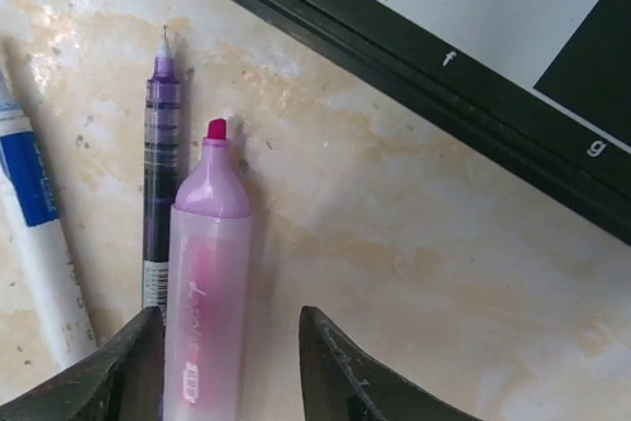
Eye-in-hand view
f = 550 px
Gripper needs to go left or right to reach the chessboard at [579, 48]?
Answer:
right
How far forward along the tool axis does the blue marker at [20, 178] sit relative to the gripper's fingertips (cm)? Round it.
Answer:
4 centimeters
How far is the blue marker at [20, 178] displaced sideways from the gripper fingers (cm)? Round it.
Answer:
6 centimeters left
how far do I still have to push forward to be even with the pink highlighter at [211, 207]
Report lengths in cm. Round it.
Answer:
2 centimeters
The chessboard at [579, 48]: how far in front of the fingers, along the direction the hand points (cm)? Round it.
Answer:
2 centimeters
